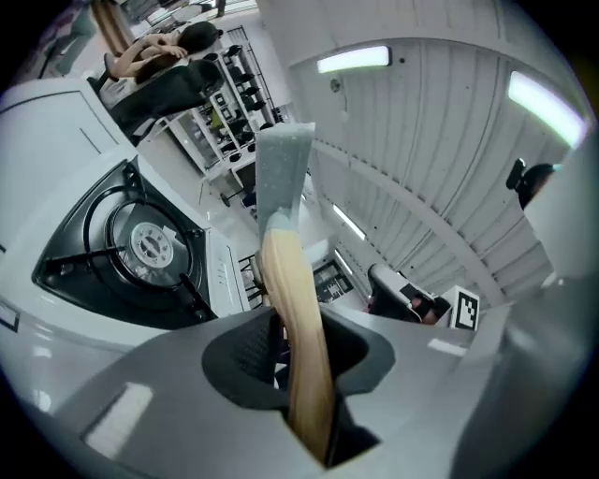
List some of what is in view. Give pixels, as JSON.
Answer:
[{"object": "round burner", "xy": [141, 245]}]

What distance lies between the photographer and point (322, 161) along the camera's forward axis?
4.01 metres

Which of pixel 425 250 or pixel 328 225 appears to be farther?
pixel 328 225

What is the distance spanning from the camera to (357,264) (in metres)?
5.38

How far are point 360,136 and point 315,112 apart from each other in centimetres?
156.5

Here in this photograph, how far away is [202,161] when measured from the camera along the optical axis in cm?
266.8

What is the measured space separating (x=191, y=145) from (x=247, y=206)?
2376mm

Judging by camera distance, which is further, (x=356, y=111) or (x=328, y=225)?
(x=328, y=225)

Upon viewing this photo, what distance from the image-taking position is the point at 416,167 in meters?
1.53

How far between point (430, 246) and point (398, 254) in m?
0.99

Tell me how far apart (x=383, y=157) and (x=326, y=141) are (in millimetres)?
1841

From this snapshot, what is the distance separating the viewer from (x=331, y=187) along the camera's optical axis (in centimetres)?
442.8

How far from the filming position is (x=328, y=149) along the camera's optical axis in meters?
3.12

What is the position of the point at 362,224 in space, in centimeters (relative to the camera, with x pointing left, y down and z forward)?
(-185.8, -38.4, 390.4)

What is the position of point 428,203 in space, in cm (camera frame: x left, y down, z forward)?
(-192.2, -51.7, 163.8)

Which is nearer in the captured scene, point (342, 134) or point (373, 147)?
point (373, 147)

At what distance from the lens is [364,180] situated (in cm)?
279.1

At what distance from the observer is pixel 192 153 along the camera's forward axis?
2.31 m
